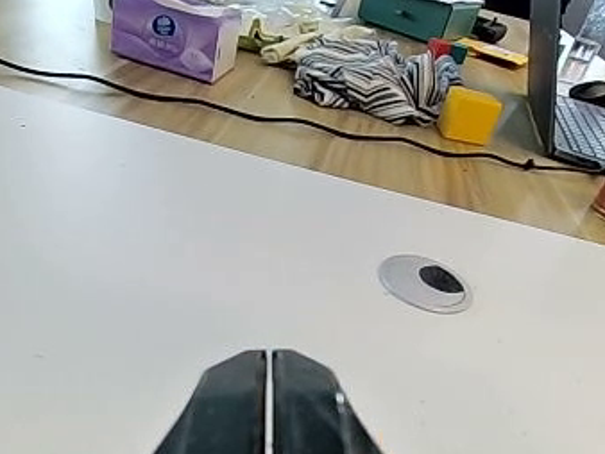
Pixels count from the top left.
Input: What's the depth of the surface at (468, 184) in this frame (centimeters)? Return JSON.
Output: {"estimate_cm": 54.6}
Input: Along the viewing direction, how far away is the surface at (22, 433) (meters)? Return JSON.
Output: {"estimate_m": 0.185}
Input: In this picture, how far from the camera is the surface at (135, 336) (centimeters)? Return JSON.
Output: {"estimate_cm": 24.3}
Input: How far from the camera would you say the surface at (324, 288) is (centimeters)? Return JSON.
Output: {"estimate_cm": 31.5}
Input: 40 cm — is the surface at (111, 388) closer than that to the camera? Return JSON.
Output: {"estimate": true}
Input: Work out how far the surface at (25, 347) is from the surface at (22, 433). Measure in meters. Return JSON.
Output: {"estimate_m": 0.046}
